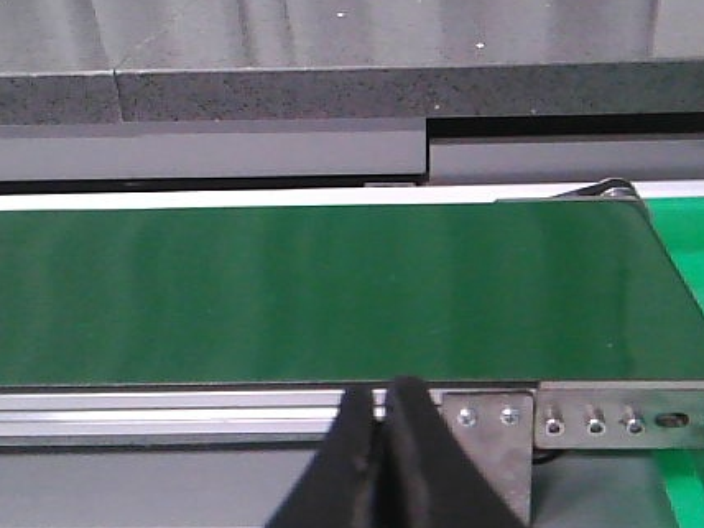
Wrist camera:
Range to point (277, 313), in inches?
13.5 inches.
Which sits further from the lens, point (372, 130) or point (64, 436)?
Point (372, 130).
Say the depth of point (213, 301). Answer in inches.
13.8 inches.
If you measured straight from point (64, 436) to point (193, 283) with a ruler, what would you get, in inches?
3.3 inches.
What depth does the camera see point (134, 249) at, in inches?
15.6 inches.
Checking: how far is point (193, 283) from my camera right now, in inches?
14.4 inches.
How far back from the lens is point (364, 216), in inches?
16.4 inches.
